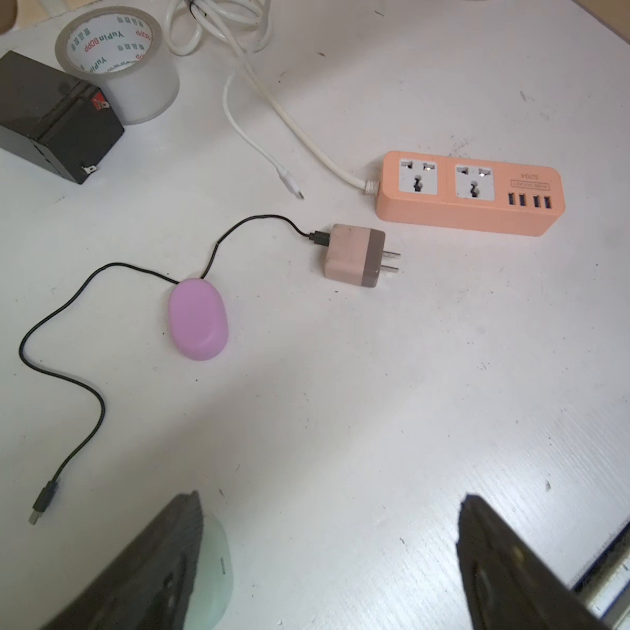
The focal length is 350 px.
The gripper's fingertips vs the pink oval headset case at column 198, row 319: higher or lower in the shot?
lower
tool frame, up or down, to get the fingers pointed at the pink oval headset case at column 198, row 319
down
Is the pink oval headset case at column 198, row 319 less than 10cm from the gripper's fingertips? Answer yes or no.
no
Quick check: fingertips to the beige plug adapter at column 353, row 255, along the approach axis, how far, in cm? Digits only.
21.0
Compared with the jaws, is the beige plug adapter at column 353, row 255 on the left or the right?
right
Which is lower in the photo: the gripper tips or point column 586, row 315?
the gripper tips
